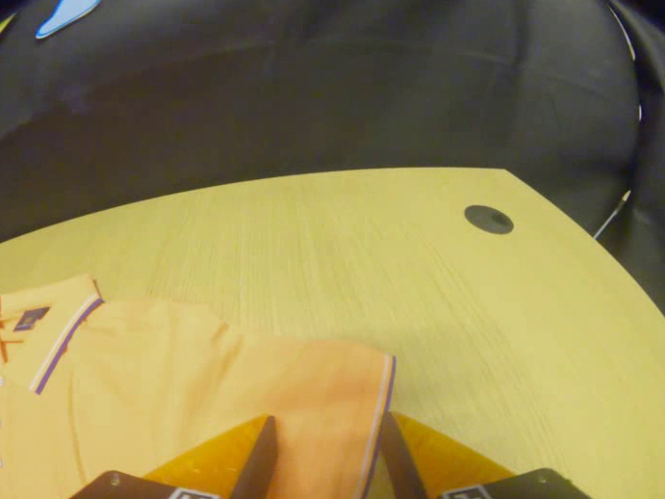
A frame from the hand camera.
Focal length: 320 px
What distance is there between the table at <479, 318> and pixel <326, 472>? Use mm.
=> It's about 141 mm.
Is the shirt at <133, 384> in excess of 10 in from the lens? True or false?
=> False
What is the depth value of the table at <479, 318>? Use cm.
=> Maybe 18.1 cm.
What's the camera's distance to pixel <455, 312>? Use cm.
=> Pixel <455, 312> sits about 18.6 cm away.
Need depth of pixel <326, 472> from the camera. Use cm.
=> About 10.8 cm.
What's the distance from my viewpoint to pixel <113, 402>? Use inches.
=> Depth: 4.9 in.
